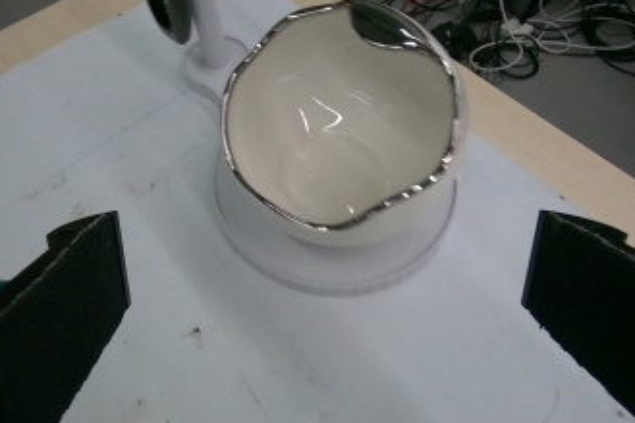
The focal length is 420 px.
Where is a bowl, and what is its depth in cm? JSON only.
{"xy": [344, 118], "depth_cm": 28.1}
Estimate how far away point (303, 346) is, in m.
0.248
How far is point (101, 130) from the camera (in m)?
0.339
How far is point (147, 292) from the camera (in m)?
0.270
